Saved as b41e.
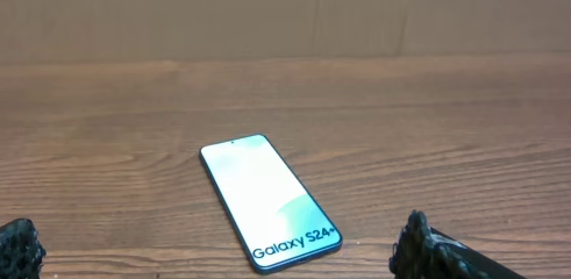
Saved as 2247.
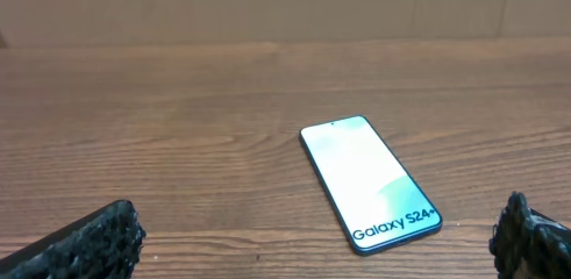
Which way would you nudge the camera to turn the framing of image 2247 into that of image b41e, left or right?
right

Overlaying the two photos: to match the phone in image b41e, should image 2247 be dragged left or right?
left

